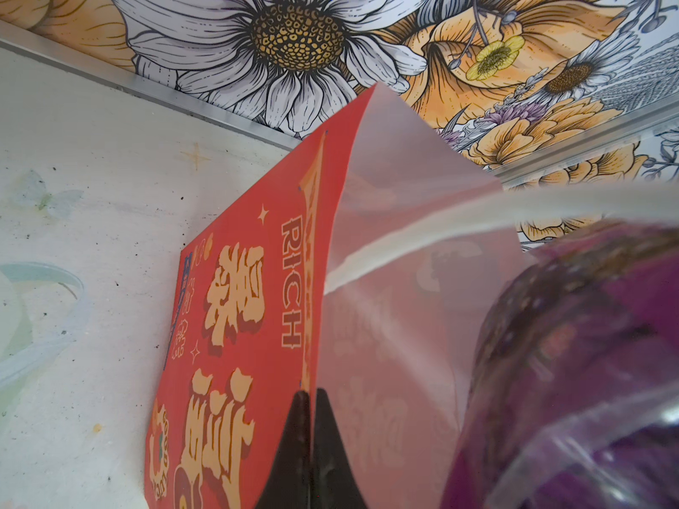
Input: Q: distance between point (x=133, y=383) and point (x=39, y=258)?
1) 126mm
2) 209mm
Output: 1
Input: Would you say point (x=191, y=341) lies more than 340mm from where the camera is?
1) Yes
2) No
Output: 2
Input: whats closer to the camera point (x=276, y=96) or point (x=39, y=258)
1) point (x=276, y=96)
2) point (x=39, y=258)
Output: 2
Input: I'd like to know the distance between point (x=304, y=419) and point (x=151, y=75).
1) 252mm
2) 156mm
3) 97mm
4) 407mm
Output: 4
